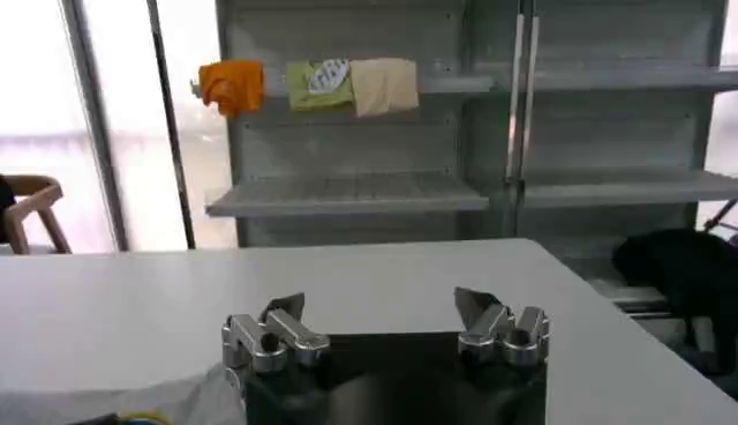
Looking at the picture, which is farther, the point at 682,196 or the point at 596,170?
the point at 596,170

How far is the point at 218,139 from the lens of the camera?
1725 millimetres

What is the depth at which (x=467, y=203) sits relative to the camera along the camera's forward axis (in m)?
1.223

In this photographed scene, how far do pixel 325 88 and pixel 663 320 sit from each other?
4.138ft

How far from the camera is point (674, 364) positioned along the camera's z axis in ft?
1.191

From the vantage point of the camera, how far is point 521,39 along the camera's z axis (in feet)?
3.298

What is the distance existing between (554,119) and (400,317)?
4.499 ft

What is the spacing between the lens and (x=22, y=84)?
67.72 inches

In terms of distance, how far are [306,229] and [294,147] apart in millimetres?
338

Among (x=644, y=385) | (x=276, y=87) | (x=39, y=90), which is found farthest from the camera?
(x=39, y=90)

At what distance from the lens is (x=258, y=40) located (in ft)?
4.765

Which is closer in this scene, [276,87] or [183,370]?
[183,370]

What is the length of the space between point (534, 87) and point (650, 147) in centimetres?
86.1

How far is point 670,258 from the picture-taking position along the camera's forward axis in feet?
4.109

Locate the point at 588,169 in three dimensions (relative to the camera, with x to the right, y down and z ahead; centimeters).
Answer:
(89.9, -21.1, 158.5)

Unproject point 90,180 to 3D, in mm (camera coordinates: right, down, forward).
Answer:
(-1377, -190, 1839)

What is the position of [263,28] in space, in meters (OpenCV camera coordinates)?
(-0.418, -0.725, 1.440)

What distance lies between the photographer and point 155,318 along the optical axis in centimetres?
46.7

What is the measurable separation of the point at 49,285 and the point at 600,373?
0.722 metres

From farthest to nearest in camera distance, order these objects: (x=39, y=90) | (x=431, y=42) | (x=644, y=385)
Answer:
(x=39, y=90) > (x=431, y=42) > (x=644, y=385)

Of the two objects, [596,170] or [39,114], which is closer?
[596,170]

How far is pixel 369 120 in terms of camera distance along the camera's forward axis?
150.9 centimetres

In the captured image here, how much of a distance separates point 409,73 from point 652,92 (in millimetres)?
1076
